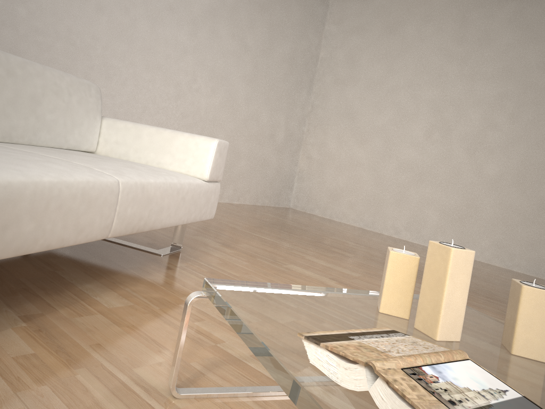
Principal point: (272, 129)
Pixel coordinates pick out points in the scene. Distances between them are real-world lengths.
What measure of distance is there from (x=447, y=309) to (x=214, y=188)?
145 centimetres

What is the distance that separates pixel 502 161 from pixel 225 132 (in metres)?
2.63

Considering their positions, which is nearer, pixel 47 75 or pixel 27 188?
pixel 27 188

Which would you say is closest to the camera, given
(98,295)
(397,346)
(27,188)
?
(397,346)

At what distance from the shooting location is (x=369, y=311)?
1.02 metres

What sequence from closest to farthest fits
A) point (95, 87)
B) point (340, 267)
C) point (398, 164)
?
point (95, 87), point (340, 267), point (398, 164)

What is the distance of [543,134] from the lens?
4084 millimetres

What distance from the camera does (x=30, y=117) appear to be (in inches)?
73.3

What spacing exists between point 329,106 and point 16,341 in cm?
472

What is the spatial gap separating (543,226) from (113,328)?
3.85 meters

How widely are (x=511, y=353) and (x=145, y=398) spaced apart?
0.74 metres

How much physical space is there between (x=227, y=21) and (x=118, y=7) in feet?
3.86

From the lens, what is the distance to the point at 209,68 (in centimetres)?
447

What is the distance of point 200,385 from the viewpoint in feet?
3.47

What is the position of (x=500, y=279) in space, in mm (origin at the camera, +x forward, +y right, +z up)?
(3408, 1668, -1096)

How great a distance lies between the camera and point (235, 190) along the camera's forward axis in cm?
492

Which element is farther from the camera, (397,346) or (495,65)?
(495,65)

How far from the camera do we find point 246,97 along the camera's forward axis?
4.89 m

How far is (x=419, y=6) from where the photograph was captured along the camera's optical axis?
5.05 meters

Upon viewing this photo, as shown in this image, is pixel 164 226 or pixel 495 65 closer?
pixel 164 226

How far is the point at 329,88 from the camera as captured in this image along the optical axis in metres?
5.61

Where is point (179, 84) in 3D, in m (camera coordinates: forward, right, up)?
(4.22, -0.85, 0.41)

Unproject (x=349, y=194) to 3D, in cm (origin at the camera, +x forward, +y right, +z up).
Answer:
(518, 86, -72)
